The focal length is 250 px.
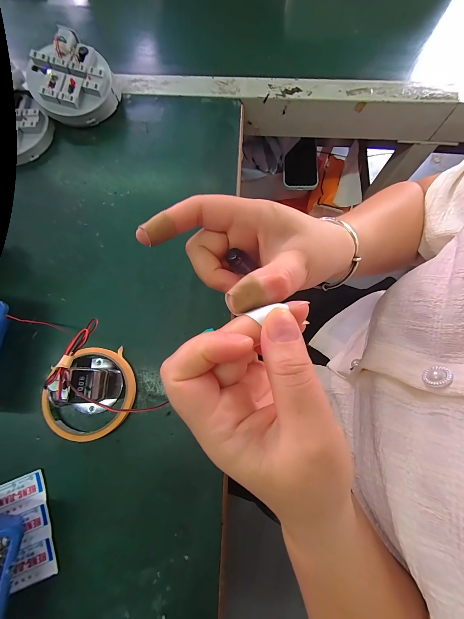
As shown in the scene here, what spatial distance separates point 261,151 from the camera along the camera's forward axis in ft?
1.682

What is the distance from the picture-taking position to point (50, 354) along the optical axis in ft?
0.908

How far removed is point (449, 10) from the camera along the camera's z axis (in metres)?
0.531

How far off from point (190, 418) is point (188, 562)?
20.6 centimetres

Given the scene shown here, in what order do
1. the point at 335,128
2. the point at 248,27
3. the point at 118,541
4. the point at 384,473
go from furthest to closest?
1. the point at 248,27
2. the point at 335,128
3. the point at 118,541
4. the point at 384,473

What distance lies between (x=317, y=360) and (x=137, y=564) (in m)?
0.285

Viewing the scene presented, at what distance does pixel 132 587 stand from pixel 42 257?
13.83 inches

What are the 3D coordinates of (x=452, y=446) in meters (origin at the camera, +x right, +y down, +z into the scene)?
(0.141, 0.088, 0.160)

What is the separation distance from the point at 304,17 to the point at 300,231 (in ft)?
2.237

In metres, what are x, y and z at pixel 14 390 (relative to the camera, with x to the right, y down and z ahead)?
(-0.222, 0.083, 0.256)

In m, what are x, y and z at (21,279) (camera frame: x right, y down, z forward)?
(-0.251, -0.036, 0.299)

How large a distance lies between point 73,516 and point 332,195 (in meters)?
0.672

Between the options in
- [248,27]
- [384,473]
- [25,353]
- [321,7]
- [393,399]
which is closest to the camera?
[384,473]

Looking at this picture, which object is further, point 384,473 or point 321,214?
point 321,214

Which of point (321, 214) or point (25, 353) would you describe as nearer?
point (25, 353)

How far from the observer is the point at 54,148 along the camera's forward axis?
347mm

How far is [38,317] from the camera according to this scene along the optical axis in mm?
280

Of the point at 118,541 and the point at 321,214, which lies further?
the point at 321,214

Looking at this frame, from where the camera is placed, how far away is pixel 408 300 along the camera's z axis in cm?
21.4

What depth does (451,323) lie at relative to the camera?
0.591ft

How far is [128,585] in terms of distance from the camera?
22.0cm

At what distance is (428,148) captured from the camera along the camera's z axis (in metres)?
0.426

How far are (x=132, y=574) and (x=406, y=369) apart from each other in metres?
0.295
